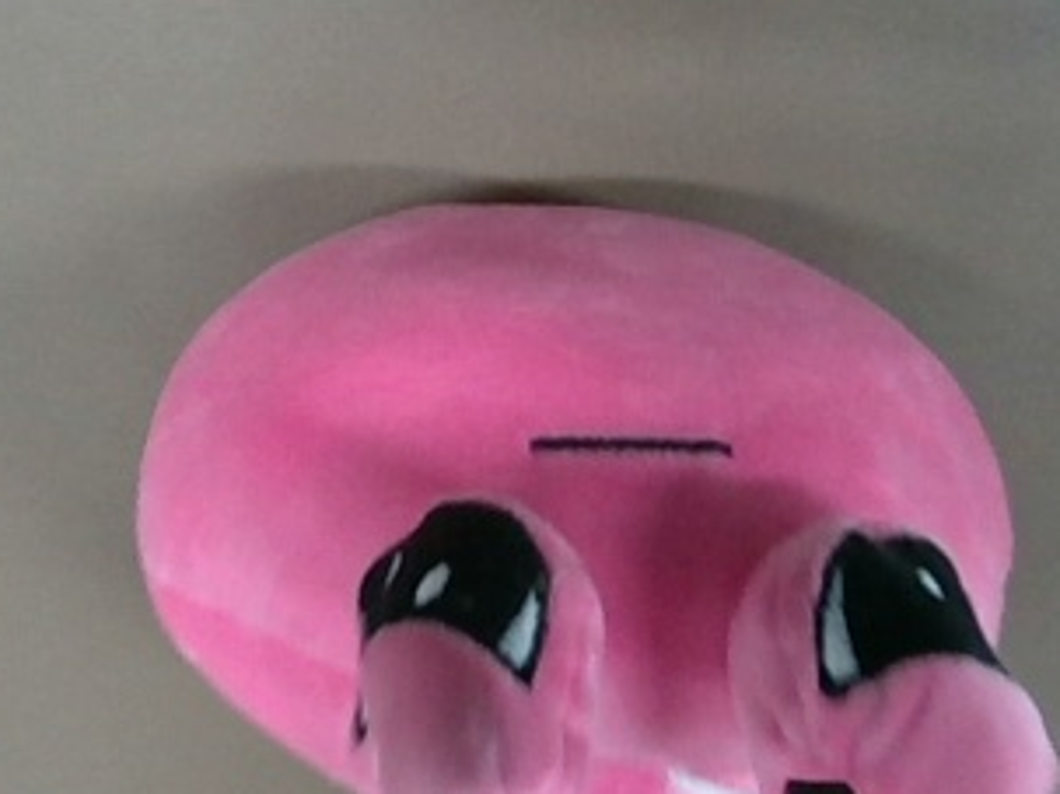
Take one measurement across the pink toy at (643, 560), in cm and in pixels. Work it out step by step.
True span ≈ 17.2 cm
Opposite edges: (145, 571), (1009, 552)
Span in pixels = √((1009 − 145)² + (571 − 552)²) = 864 px
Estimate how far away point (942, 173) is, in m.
0.34
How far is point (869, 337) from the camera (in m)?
0.26
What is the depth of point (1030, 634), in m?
0.39
